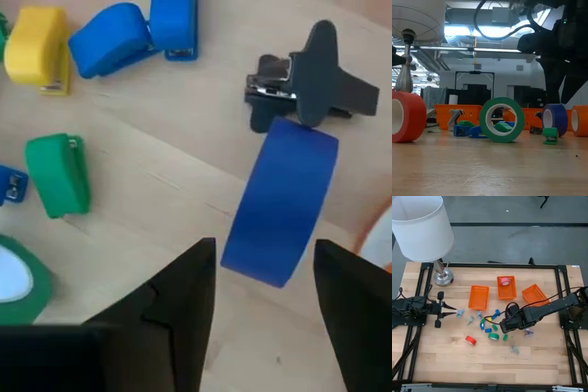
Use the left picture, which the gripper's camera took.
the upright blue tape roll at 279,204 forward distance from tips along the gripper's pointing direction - 0.7cm
